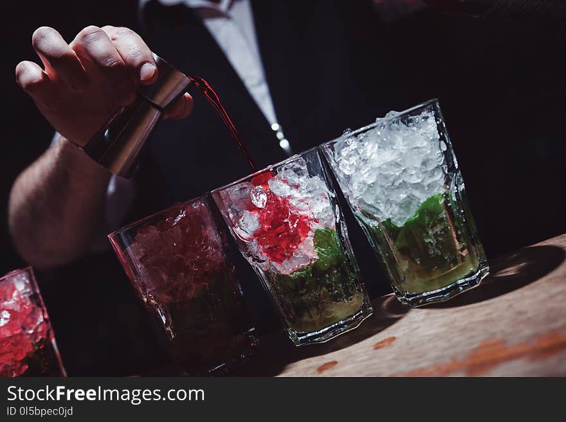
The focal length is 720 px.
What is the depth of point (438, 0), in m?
0.510
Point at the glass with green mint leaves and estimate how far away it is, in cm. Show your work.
Location: (411, 203)
Opposite edges: (377, 121), (450, 296)
Apparent size = √((450 − 377)² + (296 − 121)²) = 190 px
Real size ≈ 12.2 cm
Distance from the camera = focal length × real size / apparent size = 720 × 12.2 / 190 = 46.2 cm
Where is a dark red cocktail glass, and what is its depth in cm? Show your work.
Location: (189, 286)
Opposite edges: (157, 214), (225, 369)
Apparent size = √((225 − 157)² + (369 − 214)²) = 169 px
Real size ≈ 11.6 cm
Distance from the camera = focal length × real size / apparent size = 720 × 11.6 / 169 = 49.4 cm
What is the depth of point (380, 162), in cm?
45.7
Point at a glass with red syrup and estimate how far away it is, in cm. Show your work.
Location: (297, 246)
Opposite edges: (264, 169), (337, 333)
Apparent size = √((337 − 264)² + (333 − 169)²) = 180 px
Real size ≈ 11.9 cm
Distance from the camera = focal length × real size / apparent size = 720 × 11.9 / 180 = 47.6 cm
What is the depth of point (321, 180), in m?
0.485
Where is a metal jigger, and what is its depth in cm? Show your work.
Location: (136, 121)
Opposite edges: (101, 165), (176, 70)
Apparent size = √((176 − 101)² + (165 − 70)²) = 121 px
Real size ≈ 8.5 cm
Distance from the camera = focal length × real size / apparent size = 720 × 8.5 / 121 = 50.6 cm
